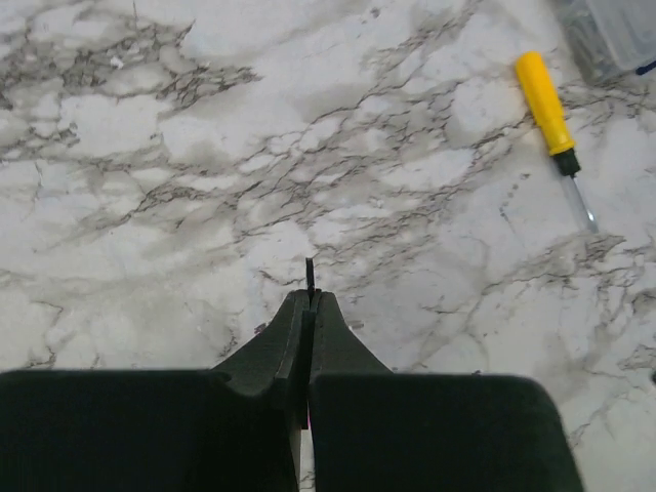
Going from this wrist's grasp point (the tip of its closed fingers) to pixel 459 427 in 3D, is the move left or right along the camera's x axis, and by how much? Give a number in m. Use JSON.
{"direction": "right", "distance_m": 0.017}

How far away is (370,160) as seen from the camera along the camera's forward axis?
28.4cm

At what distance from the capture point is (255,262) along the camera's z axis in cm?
26.0

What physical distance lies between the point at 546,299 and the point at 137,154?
0.998 ft

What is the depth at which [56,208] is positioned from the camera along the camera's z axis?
0.240 metres

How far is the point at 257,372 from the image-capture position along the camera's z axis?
0.255 ft

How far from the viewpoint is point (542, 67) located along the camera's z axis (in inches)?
11.92

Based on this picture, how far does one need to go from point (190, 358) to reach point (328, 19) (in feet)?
0.828

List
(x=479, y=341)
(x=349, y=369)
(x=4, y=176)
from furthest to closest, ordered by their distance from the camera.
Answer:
(x=479, y=341) → (x=4, y=176) → (x=349, y=369)

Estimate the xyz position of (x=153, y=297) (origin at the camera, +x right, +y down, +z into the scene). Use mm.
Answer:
(-109, 29, 245)

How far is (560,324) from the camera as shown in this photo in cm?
29.9

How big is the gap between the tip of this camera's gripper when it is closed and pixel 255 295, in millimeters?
117

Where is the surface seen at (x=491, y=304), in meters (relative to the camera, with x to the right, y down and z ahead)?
(0.116, 0.039, 0.290)

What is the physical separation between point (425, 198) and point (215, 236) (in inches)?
5.83

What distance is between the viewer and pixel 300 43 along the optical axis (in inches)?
11.16

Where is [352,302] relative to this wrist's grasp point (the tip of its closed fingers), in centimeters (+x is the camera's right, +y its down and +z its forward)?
(2.1, 1.6, 12.1)

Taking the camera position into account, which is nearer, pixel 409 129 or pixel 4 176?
pixel 4 176

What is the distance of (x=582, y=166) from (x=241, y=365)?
33.6cm

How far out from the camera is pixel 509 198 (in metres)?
0.303

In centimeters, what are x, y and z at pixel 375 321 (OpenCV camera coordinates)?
(3.0, 4.7, 27.1)

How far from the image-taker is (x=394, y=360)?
27.1 cm

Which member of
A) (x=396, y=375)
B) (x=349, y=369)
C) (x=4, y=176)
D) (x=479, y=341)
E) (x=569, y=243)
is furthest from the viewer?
(x=569, y=243)

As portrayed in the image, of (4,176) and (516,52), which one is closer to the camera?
(4,176)

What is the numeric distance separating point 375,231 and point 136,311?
161 millimetres

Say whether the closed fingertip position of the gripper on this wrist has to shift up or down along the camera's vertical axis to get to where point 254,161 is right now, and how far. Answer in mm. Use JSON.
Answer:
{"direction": "up", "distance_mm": 78}

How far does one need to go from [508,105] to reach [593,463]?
0.277 metres

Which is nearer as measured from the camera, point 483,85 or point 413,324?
point 413,324
